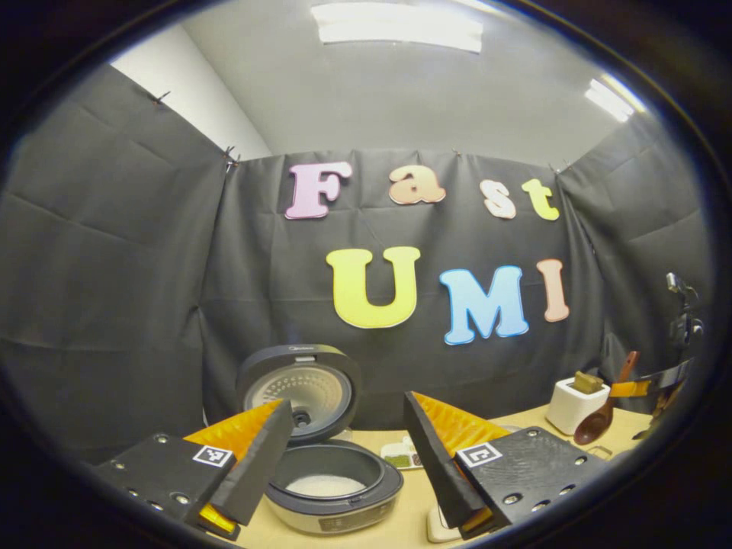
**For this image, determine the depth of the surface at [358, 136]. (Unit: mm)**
roughly 2486 millimeters

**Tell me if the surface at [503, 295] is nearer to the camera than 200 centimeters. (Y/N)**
Y

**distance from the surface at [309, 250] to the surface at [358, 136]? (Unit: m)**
roughly 2.347 meters

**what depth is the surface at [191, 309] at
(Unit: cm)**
roughly 80.6 centimeters

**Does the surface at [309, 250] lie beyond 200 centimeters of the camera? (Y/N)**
N

